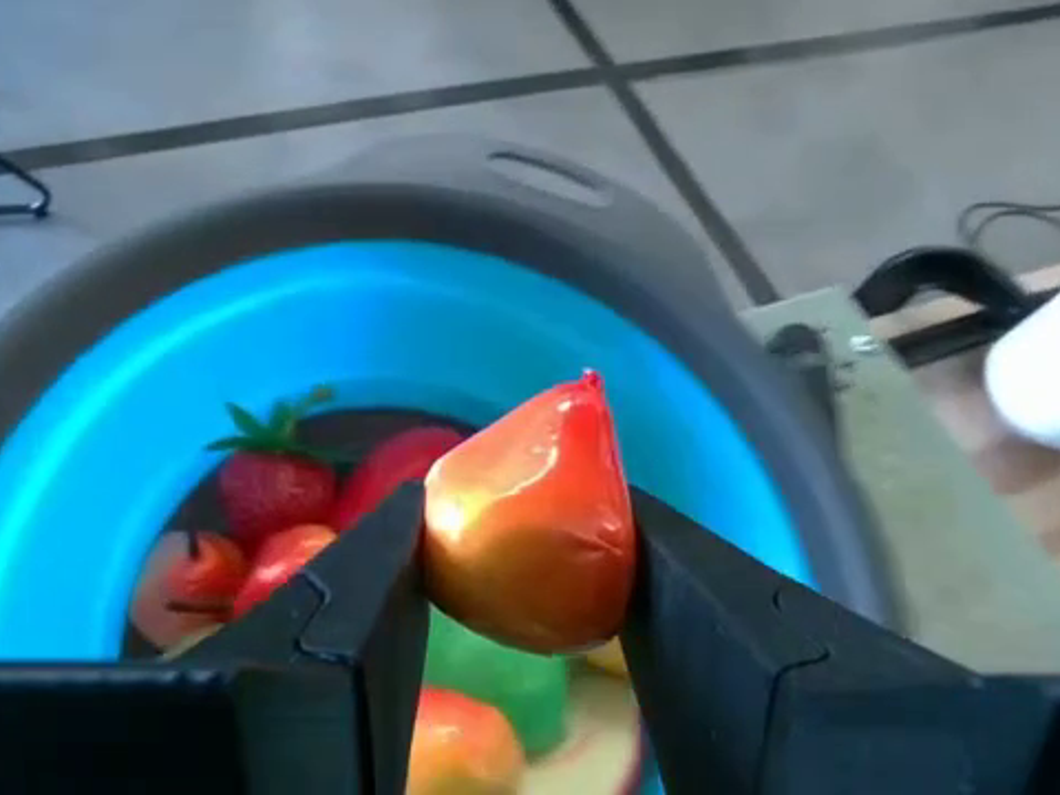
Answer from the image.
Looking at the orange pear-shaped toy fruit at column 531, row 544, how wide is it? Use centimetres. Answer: 2.4cm.
